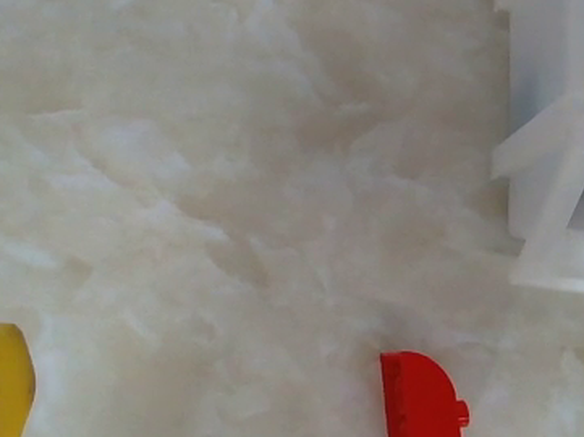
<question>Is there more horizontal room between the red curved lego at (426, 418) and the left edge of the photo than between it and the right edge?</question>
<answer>yes</answer>
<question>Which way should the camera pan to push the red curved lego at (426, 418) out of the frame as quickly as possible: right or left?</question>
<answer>left</answer>
